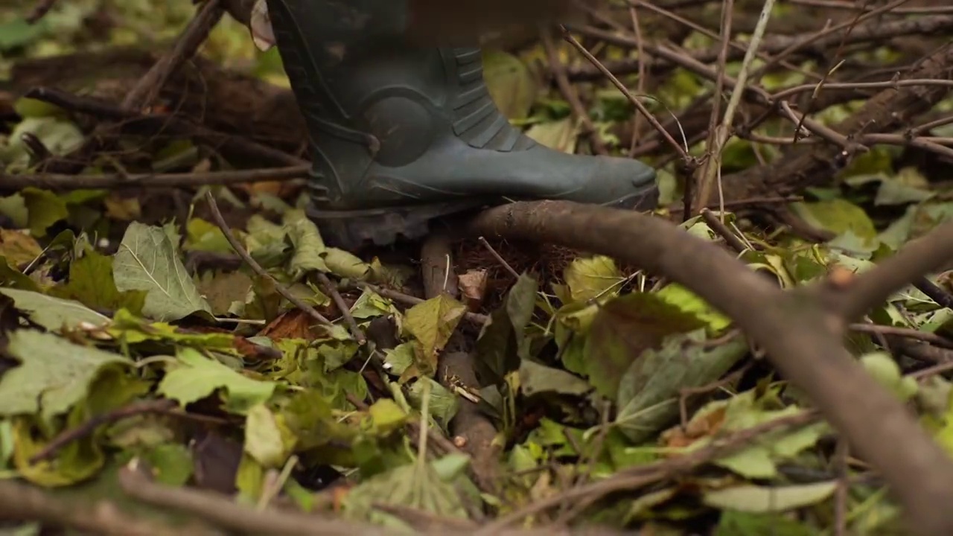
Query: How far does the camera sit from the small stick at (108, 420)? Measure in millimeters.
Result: around 915 mm
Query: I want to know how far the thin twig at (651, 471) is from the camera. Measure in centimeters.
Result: around 90 cm
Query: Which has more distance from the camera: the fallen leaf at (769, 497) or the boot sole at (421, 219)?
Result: the boot sole
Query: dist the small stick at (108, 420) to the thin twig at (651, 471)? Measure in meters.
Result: around 0.37 m
